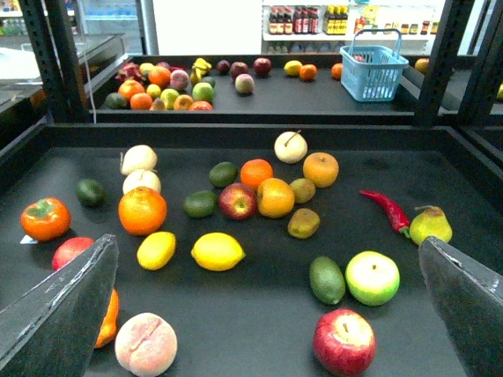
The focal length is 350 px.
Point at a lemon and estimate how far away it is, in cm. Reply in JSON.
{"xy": [218, 251], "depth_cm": 62.5}
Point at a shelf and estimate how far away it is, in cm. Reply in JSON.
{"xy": [255, 333], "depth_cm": 53.5}
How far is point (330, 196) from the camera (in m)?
0.828
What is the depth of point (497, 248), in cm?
67.3
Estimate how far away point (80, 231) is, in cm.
73.7
